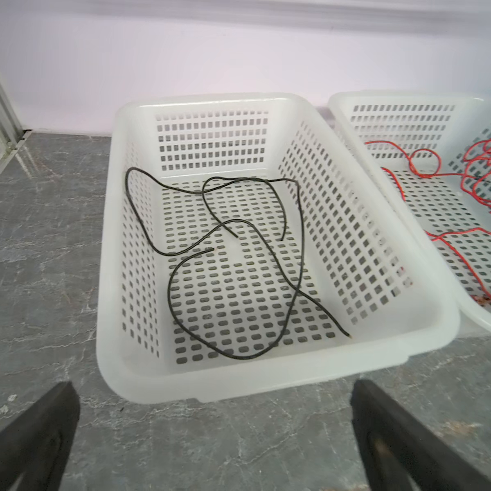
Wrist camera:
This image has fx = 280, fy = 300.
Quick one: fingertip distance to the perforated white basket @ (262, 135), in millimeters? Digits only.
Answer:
394
